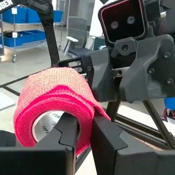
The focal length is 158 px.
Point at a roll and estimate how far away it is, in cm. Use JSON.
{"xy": [53, 105], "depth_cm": 8.9}
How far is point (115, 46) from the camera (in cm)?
17.2
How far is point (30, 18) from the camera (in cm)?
327.5
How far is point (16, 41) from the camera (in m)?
3.44
